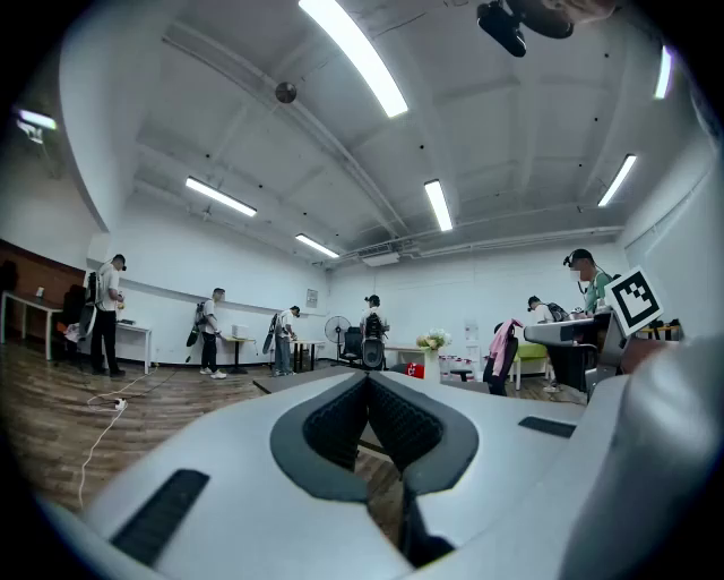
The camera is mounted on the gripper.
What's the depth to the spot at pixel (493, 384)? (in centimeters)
approximately 118.7 cm
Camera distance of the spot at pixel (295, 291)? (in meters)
approximately 4.393 m
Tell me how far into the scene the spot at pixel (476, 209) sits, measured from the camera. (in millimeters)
approximately 3109 mm
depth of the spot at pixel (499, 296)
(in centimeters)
approximately 289.0 cm
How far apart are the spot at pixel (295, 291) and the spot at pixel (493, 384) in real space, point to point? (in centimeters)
approximately 443.1 cm
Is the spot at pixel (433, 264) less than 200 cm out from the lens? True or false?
false
